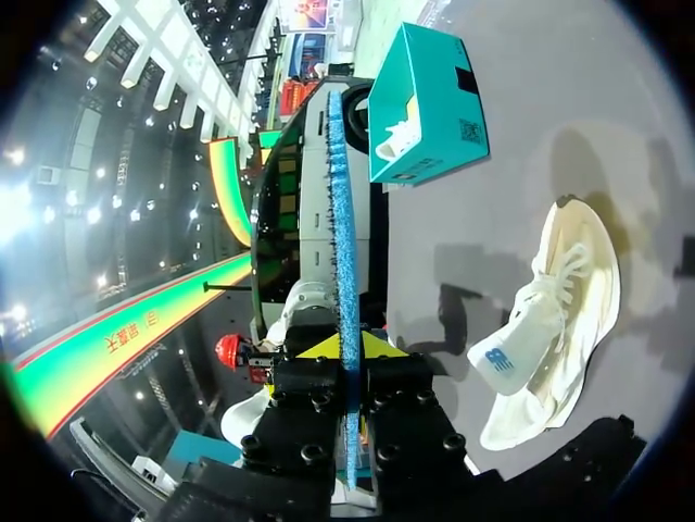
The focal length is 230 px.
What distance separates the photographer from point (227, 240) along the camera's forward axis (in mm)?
5997

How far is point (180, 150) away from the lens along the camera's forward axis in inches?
172.25

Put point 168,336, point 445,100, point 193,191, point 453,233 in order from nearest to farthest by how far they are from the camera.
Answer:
point 445,100 < point 453,233 < point 168,336 < point 193,191

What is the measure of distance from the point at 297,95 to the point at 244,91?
2.410 m

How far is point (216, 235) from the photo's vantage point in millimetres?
5891

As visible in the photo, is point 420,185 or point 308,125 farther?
point 308,125

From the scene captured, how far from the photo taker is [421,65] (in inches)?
11.51

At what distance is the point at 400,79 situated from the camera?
0.505 metres

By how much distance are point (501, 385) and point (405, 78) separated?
0.685 meters

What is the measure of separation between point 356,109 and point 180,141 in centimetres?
502.3

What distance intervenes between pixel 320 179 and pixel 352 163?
423mm

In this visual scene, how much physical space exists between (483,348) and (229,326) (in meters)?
6.960

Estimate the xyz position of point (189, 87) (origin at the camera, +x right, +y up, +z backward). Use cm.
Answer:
(-436.7, 435.3, -380.0)

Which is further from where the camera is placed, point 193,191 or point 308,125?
point 193,191

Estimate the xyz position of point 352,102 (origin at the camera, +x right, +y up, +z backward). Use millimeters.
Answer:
(-1, 1829, -2447)

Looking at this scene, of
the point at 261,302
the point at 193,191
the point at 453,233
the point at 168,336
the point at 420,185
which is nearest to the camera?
the point at 453,233

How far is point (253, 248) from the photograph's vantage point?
252.2 centimetres

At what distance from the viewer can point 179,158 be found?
4.396 m

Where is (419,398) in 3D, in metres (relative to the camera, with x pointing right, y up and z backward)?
(0.024, -0.052, -0.066)

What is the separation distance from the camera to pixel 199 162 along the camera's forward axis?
5183 mm

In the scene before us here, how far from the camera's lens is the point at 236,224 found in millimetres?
5882

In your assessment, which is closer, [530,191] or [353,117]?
[530,191]

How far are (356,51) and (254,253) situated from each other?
4.950 m
